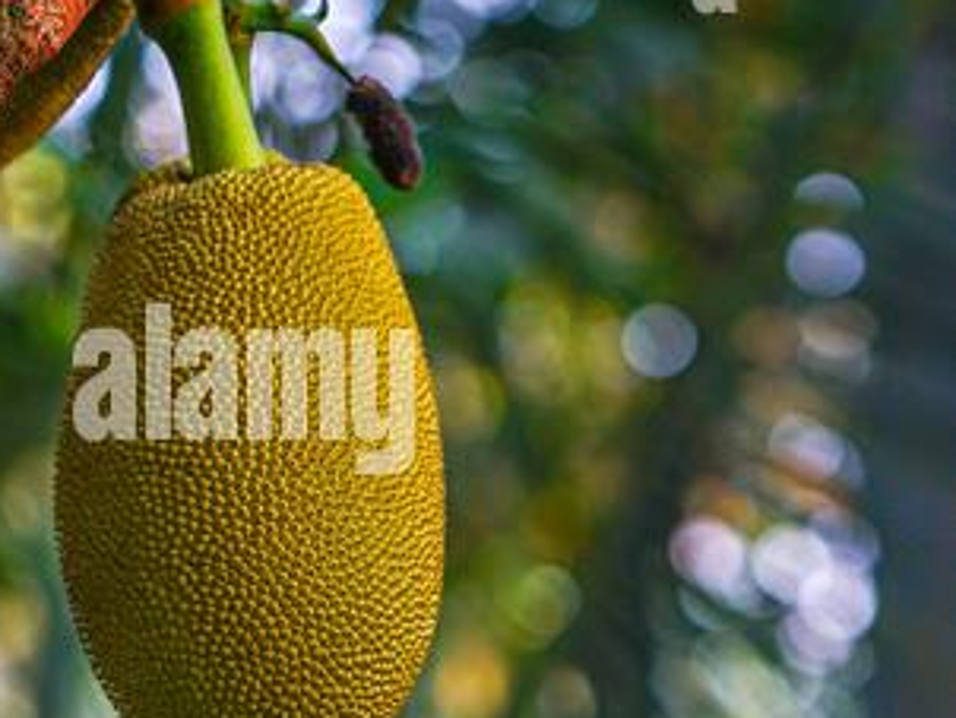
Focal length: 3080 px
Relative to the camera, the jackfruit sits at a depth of 138 cm.
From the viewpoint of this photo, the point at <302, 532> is 139 cm away.
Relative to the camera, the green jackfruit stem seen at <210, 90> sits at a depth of 151 cm.
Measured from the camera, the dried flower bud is 155 cm away.
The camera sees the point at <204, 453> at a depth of 139 cm.
